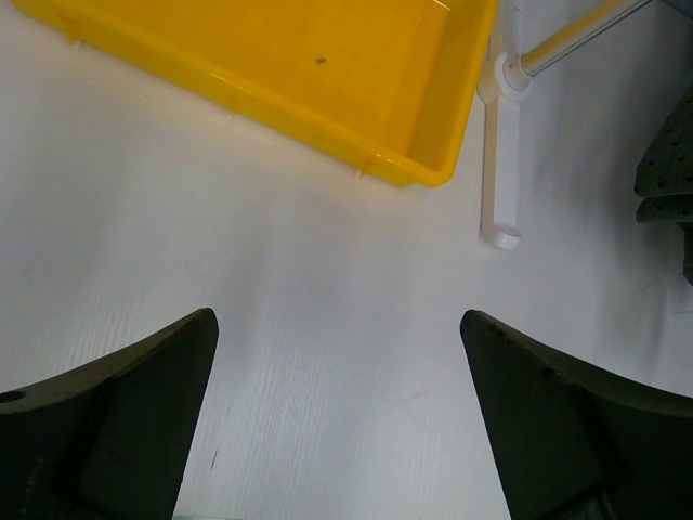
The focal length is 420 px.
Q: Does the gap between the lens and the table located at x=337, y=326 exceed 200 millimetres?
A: Yes
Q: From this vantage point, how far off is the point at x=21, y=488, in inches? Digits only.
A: 2.4
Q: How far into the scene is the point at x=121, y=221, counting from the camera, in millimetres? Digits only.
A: 320
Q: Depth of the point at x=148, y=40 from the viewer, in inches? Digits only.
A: 11.6
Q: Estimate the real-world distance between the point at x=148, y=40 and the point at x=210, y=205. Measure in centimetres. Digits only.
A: 12.4
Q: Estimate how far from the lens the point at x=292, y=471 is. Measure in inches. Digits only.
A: 13.2
